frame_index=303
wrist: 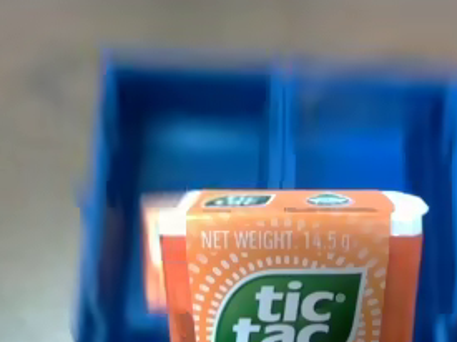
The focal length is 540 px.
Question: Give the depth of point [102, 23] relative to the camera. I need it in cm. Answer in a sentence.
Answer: Point [102, 23] has a depth from the camera of 41.6 cm.

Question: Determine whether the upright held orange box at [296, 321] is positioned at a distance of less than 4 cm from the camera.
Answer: no

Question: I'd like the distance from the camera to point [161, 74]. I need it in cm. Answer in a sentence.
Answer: From where the picture was taken, point [161, 74] is about 31.7 cm away.

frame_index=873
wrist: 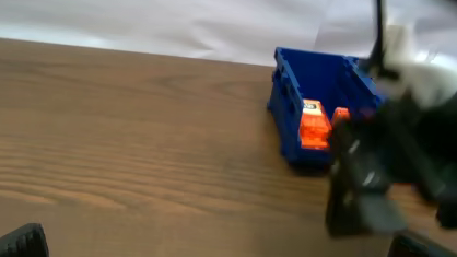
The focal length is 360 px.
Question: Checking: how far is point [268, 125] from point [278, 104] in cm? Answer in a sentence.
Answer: The distance from point [268, 125] to point [278, 104] is 3.4 cm.

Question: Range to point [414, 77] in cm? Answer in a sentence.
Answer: The range from the camera to point [414, 77] is 22.9 cm.

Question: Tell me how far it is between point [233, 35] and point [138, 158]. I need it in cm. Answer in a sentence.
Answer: Measured in 3D, the distance from point [233, 35] to point [138, 158] is 32.1 cm.

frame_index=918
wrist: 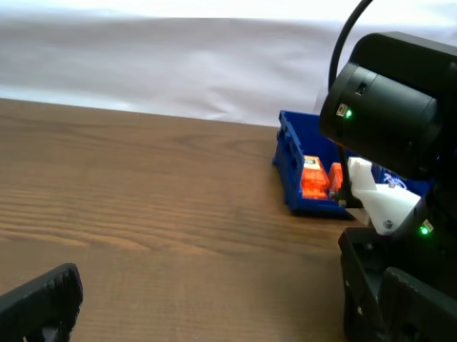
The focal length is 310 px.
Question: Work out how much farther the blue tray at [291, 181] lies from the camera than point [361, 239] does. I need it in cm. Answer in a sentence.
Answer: The depth of the blue tray at [291, 181] exceeds that of point [361, 239] by 19.5 cm.

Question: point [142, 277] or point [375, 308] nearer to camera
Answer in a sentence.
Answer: Between point [142, 277] and point [375, 308], the one more in the foreground is point [375, 308].

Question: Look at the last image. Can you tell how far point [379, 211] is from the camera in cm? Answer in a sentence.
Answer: The scene depth at point [379, 211] is 23.4 cm.

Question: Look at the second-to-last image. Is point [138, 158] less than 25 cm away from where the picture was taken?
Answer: no

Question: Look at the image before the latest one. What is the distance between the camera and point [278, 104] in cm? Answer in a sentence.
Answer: The camera sees point [278, 104] at a depth of 46.0 cm.

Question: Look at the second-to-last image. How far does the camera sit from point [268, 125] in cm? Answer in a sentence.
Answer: Seen from the camera, point [268, 125] lies at a depth of 47.8 cm.

